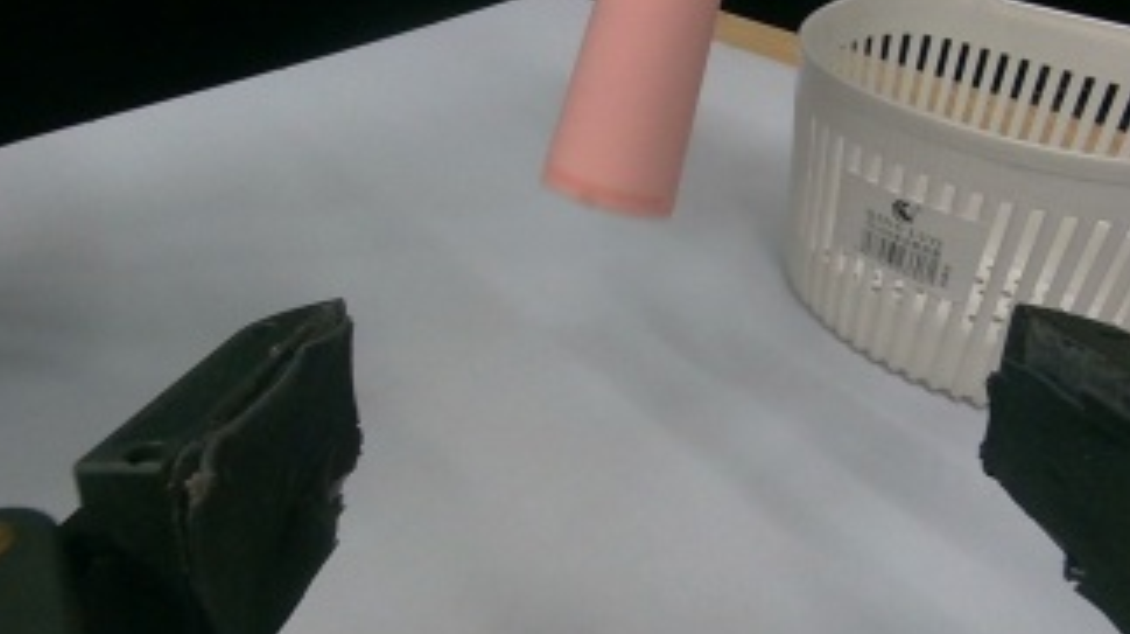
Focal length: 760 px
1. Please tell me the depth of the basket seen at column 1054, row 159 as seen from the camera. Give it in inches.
7.7 in
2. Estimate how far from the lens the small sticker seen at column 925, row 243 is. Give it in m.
0.233 m
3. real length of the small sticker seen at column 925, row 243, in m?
0.046 m
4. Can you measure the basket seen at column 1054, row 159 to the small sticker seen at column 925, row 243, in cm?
4.6 cm
